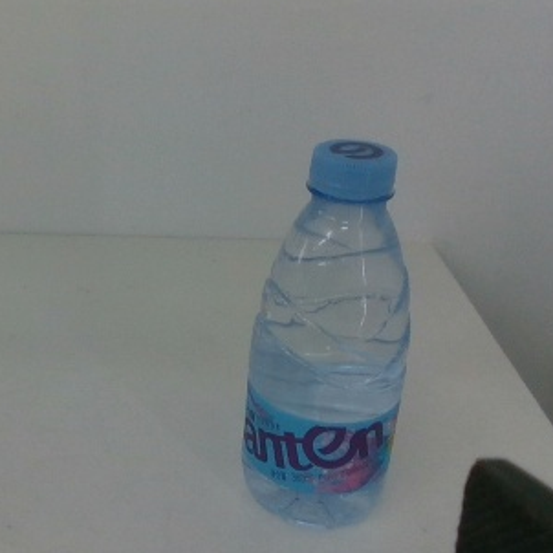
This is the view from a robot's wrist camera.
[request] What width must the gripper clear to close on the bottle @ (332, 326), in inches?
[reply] Something like 2.4 in.
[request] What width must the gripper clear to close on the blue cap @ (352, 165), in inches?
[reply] Something like 1.2 in.
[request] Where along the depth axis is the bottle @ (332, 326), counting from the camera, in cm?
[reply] Roughly 32.7 cm from the viewpoint.
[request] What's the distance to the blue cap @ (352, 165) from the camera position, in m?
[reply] Roughly 0.303 m from the viewpoint.
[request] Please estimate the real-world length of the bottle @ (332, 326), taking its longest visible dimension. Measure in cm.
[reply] 16.8 cm or so.
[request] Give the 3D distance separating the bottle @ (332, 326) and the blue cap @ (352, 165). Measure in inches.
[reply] Close to 2.5 in.
